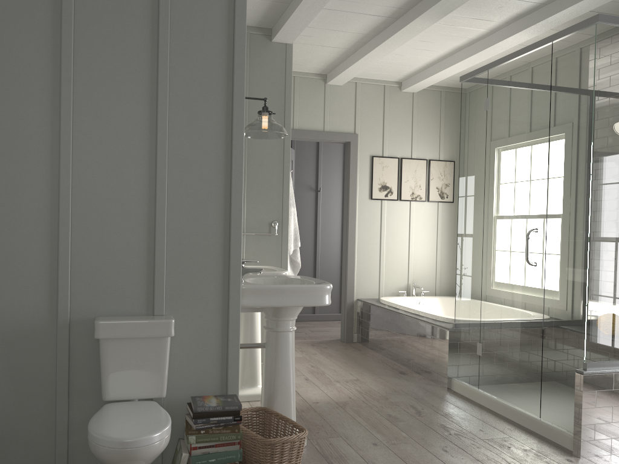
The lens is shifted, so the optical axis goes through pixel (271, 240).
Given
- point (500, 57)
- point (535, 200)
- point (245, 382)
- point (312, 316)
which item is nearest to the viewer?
point (535, 200)

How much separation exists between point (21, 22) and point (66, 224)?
86cm

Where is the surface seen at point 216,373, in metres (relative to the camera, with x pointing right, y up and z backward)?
(-0.26, -0.61, -2.46)

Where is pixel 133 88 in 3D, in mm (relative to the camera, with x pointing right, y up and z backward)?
(-604, 665, -2337)

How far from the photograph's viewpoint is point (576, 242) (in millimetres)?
2950

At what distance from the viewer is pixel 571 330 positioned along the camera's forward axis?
9.75 ft

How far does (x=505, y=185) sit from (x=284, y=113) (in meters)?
1.79

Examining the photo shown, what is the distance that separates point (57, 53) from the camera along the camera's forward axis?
225 cm

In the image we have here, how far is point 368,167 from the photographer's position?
5.65 meters

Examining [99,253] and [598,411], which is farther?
[598,411]

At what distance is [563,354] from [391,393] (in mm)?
1264

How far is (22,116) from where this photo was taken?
7.31 feet

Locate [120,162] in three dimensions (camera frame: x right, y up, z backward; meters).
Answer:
(-0.66, 0.34, -2.33)

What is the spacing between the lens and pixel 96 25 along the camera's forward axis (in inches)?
90.2

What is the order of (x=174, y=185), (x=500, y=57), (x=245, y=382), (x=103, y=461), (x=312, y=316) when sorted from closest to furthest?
(x=103, y=461), (x=174, y=185), (x=245, y=382), (x=500, y=57), (x=312, y=316)

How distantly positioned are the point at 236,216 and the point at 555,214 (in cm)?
192

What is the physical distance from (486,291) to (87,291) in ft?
8.74

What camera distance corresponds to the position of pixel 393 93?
18.7ft

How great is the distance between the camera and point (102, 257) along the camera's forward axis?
2323 millimetres

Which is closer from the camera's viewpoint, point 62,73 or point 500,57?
point 62,73

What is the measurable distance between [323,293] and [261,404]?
749mm

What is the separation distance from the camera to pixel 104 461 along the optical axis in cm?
190

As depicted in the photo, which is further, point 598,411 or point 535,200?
point 535,200
